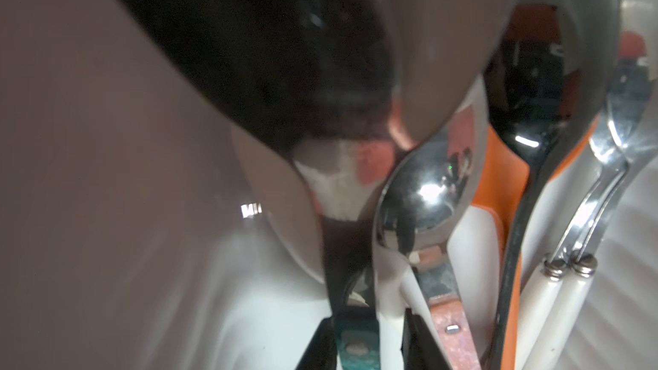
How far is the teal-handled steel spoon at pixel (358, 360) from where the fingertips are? 0.9 cm
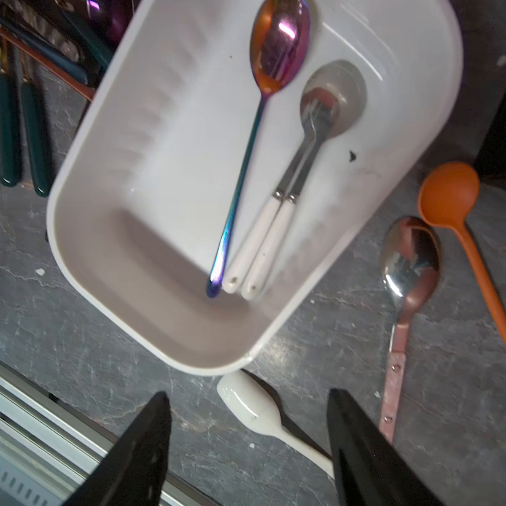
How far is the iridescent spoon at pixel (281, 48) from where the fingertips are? 20.0 cm
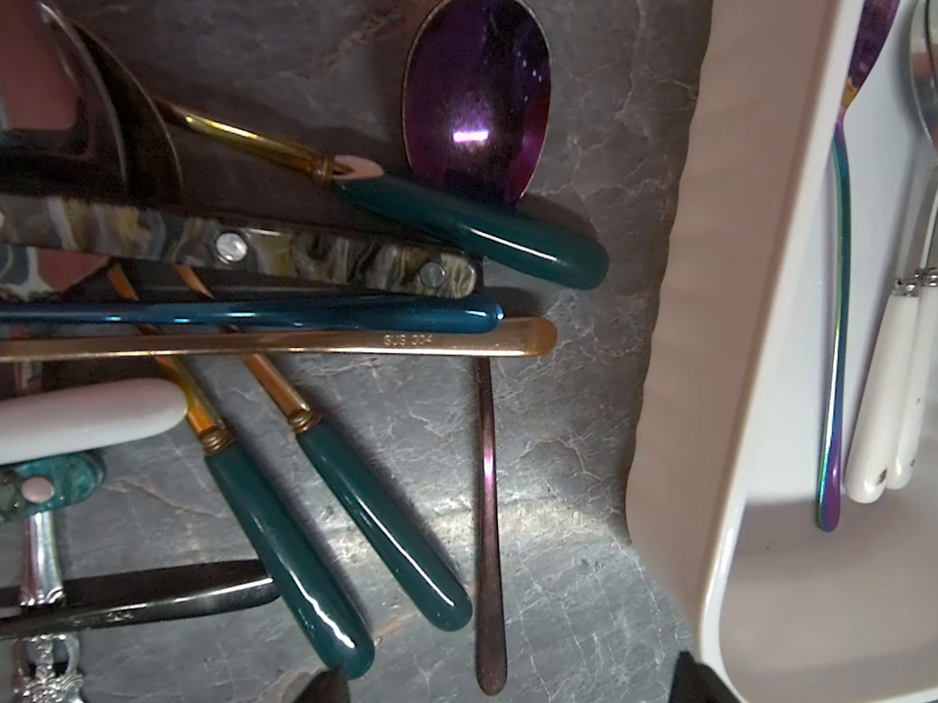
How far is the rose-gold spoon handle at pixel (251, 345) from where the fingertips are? 9.9 cm
